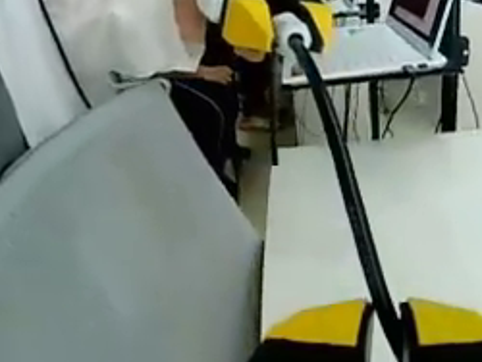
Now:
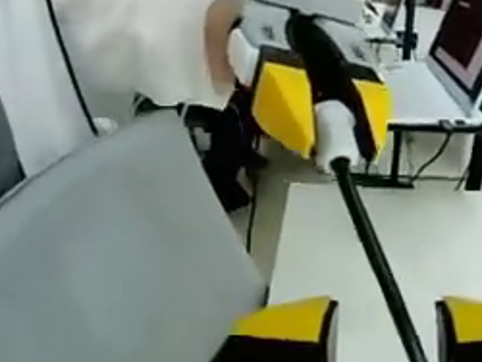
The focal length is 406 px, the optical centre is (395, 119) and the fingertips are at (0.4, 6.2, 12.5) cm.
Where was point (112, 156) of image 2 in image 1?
[107, 124]
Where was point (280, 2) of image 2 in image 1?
out of view
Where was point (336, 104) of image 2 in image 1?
[289, 14]
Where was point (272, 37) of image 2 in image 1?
out of view
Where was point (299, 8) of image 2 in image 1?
out of view
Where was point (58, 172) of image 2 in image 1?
[59, 140]
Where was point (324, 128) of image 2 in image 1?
[280, 25]
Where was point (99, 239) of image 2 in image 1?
[102, 199]
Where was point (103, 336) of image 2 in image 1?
[112, 301]
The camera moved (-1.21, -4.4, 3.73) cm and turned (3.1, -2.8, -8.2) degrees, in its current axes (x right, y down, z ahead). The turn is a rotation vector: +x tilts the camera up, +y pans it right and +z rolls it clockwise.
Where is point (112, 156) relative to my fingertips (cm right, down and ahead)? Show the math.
In image 1: (107, 124)
Lens distortion: too large to triangulate
Estimated depth: about 26.3 cm
Right of the camera: about -22.3 cm
Down from the camera: about 3.0 cm
From the fingertips = (right, down, depth) - fingertips = (-22.3, 3.0, 26.3) - (0.4, 6.2, 12.5) = (-22.7, -3.2, 13.8) cm
Would closing now pinch that exact spot? no
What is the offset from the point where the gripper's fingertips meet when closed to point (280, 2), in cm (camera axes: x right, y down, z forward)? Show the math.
In image 1: out of view, so can't triangulate
Estimated depth: about 24.1 cm
Right of the camera: about -7.2 cm
Down from the camera: about -7.3 cm
From the fingertips = (right, down, depth) - fingertips = (-7.2, -7.3, 24.1) - (0.4, 6.2, 12.5) = (-7.6, -13.5, 11.6) cm
Would closing now pinch that exact spot? no
